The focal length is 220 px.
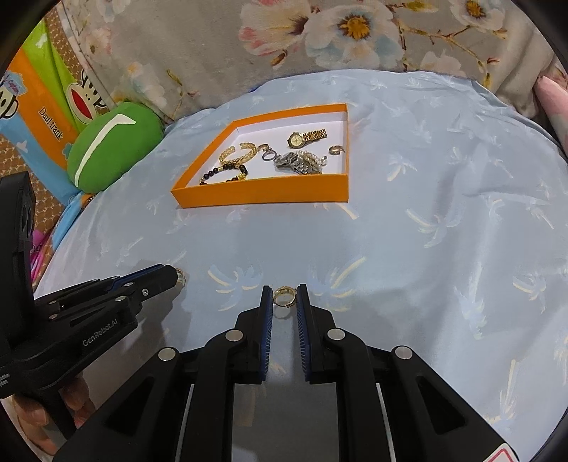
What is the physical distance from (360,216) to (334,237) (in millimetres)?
32

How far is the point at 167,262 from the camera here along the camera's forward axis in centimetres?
20.5

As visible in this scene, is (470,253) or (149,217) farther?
(149,217)

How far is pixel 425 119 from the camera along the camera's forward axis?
25.4 cm

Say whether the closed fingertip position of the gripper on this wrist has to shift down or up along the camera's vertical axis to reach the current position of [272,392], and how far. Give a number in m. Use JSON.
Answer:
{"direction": "down", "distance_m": 0.056}

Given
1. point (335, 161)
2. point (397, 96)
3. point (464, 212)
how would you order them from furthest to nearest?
point (397, 96)
point (335, 161)
point (464, 212)

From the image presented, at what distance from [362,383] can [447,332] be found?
0.089m

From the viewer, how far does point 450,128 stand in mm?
232

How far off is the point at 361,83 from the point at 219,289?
436mm

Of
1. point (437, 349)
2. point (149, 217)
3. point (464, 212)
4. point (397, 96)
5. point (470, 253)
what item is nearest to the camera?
point (437, 349)

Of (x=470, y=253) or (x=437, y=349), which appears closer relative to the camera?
(x=437, y=349)

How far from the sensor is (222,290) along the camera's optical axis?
167 millimetres

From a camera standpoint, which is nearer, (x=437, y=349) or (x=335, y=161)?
(x=437, y=349)

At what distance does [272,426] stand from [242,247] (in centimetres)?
14.4

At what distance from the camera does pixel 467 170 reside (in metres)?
0.170

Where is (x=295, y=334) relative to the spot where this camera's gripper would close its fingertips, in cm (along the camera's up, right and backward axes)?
(-2.5, 0.6, -0.2)

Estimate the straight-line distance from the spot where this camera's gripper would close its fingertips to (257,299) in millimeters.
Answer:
34

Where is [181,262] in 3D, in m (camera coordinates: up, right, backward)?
(-0.023, -0.101, -0.198)

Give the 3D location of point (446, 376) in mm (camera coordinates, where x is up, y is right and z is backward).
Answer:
(-79, 94, -83)

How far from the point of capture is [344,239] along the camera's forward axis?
17.0 cm

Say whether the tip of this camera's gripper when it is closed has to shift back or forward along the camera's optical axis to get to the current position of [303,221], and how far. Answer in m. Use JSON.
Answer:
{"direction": "forward", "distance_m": 0.064}

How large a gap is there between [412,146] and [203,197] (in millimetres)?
265

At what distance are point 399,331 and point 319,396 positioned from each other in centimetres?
6.2

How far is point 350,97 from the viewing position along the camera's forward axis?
0.328m

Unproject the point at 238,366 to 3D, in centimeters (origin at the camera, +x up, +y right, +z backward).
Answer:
(-4.5, -1.7, -6.7)

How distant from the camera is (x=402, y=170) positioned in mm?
206

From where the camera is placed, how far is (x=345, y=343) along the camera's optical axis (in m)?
0.072
